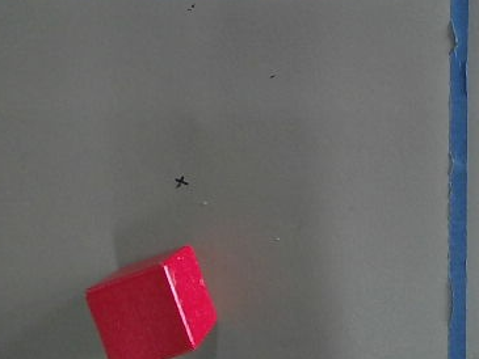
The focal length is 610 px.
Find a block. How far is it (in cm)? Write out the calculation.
Pixel: (152, 311)
Opposite edges: (98, 330), (207, 291)
Size in the image = √((207 - 98)² + (330 - 291)²) = 116 px
Real size ≈ 6.4 cm
Distance from the camera = focal length × real size / size in the image = 610 × 6.4 / 116 = 33.7 cm
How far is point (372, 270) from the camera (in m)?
0.363
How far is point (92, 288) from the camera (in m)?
0.329
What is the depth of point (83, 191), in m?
0.380
